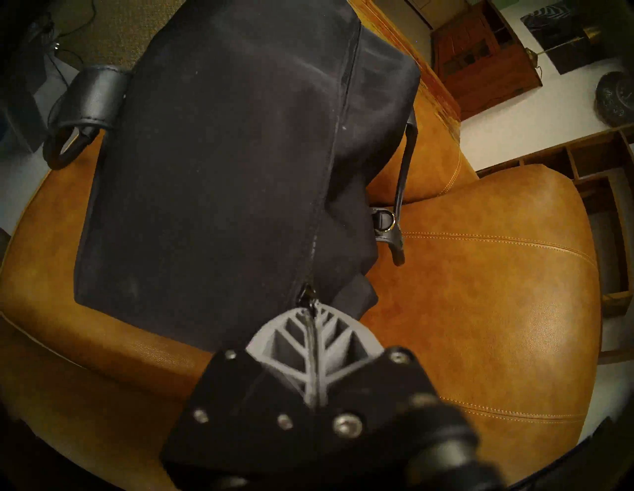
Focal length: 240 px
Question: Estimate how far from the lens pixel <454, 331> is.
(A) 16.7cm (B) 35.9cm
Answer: B

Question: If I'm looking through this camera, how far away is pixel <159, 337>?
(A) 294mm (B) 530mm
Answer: A

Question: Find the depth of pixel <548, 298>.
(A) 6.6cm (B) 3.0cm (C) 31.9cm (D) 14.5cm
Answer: C

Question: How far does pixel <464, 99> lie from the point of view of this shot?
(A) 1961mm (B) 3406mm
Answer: A

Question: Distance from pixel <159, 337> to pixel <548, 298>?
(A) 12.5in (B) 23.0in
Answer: B

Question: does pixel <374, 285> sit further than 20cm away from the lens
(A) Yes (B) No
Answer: A

